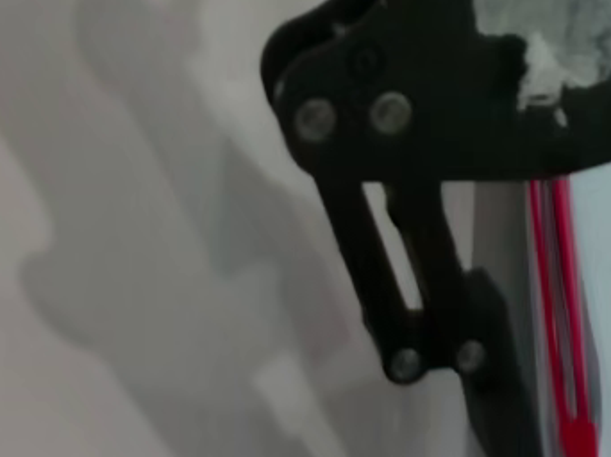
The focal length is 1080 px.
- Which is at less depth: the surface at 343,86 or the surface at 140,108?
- the surface at 343,86
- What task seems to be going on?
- No clear task is visible
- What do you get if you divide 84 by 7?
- Dividing 84 by 7 gives 12.
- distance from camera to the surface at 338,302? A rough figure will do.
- Approximately 9in.
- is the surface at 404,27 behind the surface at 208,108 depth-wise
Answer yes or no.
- no
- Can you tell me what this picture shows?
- A close-up of a black jointed mechanism with round metal fasteners in front of a pale, shadowed surface, with thin red lines along the right side.
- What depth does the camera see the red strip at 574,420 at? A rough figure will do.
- About 10in from the camera.
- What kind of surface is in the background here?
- It is a plain, pale grayish surface with soft shadows falling across it.
